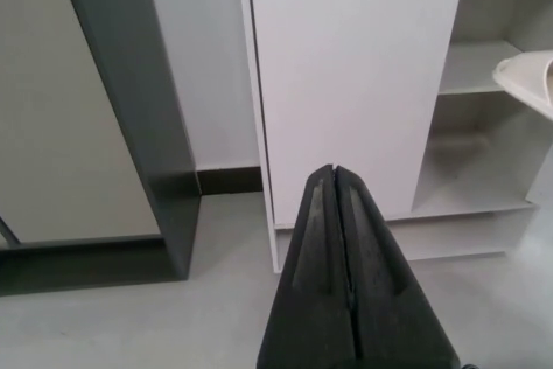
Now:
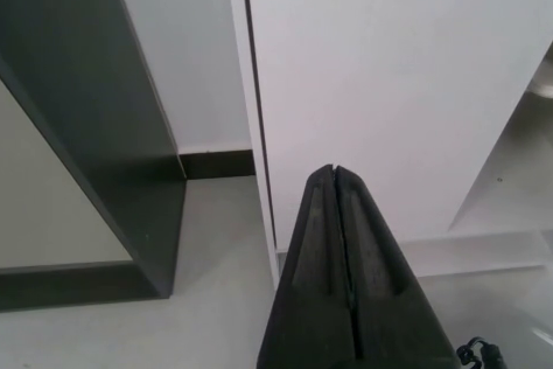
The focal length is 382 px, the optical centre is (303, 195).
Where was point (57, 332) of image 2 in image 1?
[91, 310]
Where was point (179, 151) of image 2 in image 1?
[196, 168]
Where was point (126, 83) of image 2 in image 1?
[163, 103]
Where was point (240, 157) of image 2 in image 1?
[247, 173]
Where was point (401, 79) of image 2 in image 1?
[354, 73]
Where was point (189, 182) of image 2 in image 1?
[203, 197]
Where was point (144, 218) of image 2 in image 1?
[170, 206]
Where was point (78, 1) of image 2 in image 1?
[140, 40]
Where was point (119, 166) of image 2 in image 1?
[156, 158]
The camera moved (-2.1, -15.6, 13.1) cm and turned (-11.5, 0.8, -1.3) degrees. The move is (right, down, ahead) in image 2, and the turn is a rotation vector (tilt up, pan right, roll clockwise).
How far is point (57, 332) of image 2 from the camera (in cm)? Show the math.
Same point in image 1: (91, 310)
Lens distortion: small
With the camera's turn undone = (91, 310) rotated by (11.5, -0.8, 1.3) degrees = (90, 226)
Shift in y = 226 - 332 = -106 px
Pixels from centre = 226 - 195 = 31 px
Depth = (focal length * move down - pixels from centre * move ahead) / shift = (382 * (-15.6) - 31 * 13.1) / (-106) = (-5959.2 - 406.1) / (-106) = -6365.3 / (-106) = 60.1 cm
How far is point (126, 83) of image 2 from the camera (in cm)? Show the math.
Same point in image 1: (163, 103)
Lens distortion: small
With the camera's turn undone = (163, 103) rotated by (11.5, -0.8, 1.3) degrees = (149, 12)
Shift in y = 12 - 83 = -71 px
Pixels from centre = 12 - 195 = -183 px
Depth = (focal length * move down - pixels from centre * move ahead) / shift = (382 * (-15.6) - (-183) * 13.1) / (-71) = (-5959.2 - (-2397.3)) / (-71) = -3561.9 / (-71) = 50.2 cm
